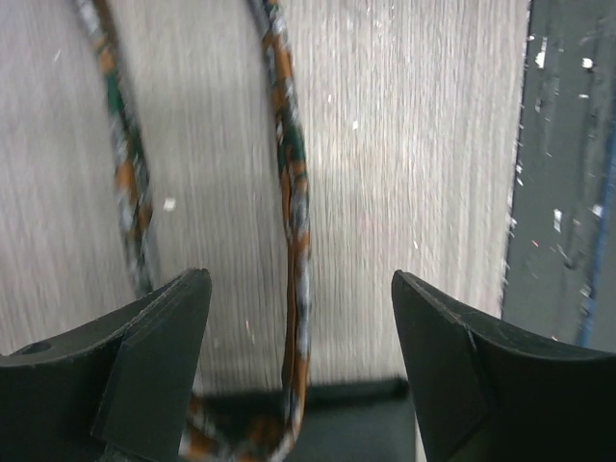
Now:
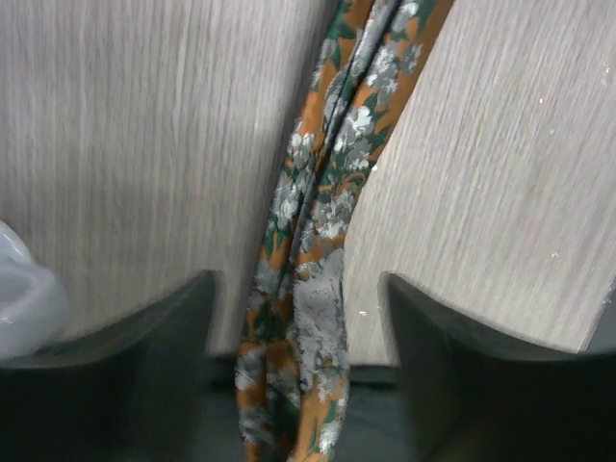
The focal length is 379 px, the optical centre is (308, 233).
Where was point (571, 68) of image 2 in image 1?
[351, 58]
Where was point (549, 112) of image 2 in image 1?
[344, 105]
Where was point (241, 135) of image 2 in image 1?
[34, 205]
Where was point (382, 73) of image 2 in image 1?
moved
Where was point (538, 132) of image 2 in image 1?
[340, 127]
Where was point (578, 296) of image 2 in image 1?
[467, 282]
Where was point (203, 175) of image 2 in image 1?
[12, 247]
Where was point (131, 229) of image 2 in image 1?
out of view
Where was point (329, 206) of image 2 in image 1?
moved
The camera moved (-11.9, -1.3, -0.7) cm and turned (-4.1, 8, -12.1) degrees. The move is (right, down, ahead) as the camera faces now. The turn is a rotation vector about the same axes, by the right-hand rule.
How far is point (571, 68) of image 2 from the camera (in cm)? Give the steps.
Same point in image 1: (351, 58)
Lens distortion: small
With the camera's turn undone = (351, 58) rotated by (4.1, -8, 12.1) degrees = (338, 34)
Parallax in x = 338 - 571 = -233 px
Pixels from centre = 338 - 308 = 30 px
Depth = (focal length * move right - pixels from centre * move ahead) / parallax = (379 * (-11.9) - 30 * (-0.7)) / (-233) = (-4510.1 - (-21)) / (-233) = -4489.1 / (-233) = 19.3 cm
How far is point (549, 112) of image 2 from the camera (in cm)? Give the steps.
Same point in image 1: (344, 105)
Lens distortion: small
With the camera's turn undone = (344, 105) rotated by (4.1, -8, 12.1) degrees = (321, 80)
Parallax in x = 321 - 549 = -228 px
Pixels from centre = 321 - 308 = 13 px
Depth = (focal length * move right - pixels from centre * move ahead) / parallax = (379 * (-11.9) - 13 * (-0.7)) / (-228) = (-4510.1 - (-9.1)) / (-228) = -4501 / (-228) = 19.7 cm
